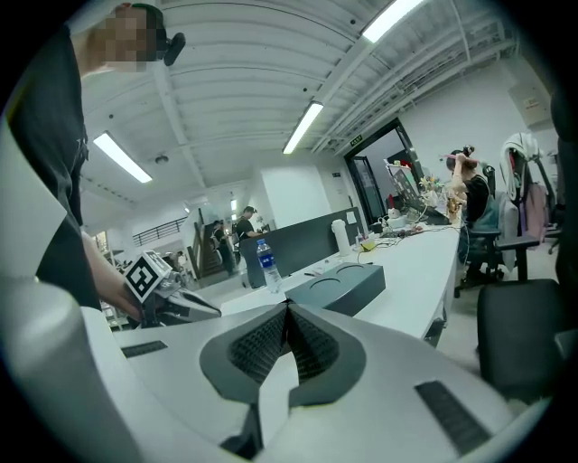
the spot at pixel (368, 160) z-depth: 11.3 feet
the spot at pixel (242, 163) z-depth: 9.6 feet
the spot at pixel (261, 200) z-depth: 10.2 feet
